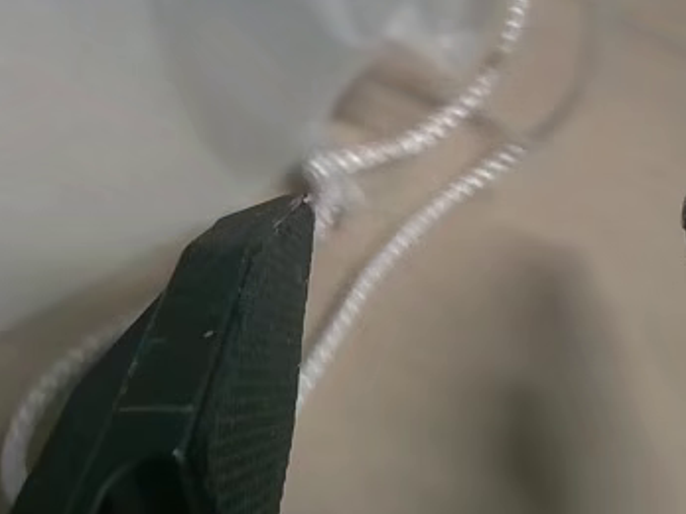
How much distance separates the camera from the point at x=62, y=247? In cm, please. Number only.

9.9

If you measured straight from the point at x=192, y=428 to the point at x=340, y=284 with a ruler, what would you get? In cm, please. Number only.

4.3

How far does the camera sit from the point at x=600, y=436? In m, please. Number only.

0.097

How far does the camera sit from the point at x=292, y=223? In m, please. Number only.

0.100

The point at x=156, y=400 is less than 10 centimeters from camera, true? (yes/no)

Yes.

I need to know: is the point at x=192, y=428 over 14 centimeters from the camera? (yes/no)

No.

